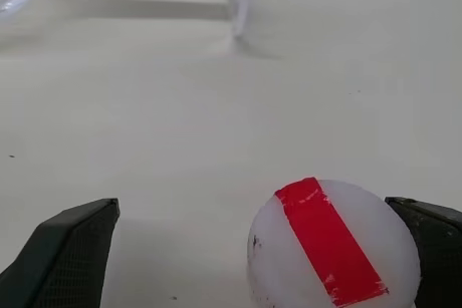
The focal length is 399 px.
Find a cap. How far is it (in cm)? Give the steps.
Pixel: (334, 262)
Opposite edges: (248, 264), (419, 264)
Apparent size = 419 - 248 = 171 px
Actual size: about 3.4 cm
Depth = focal length * actual size / apparent size = 399 * 3.4 / 171 = 7.9 cm
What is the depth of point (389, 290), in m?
0.077
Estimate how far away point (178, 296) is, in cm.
8.7
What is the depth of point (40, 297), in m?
0.061
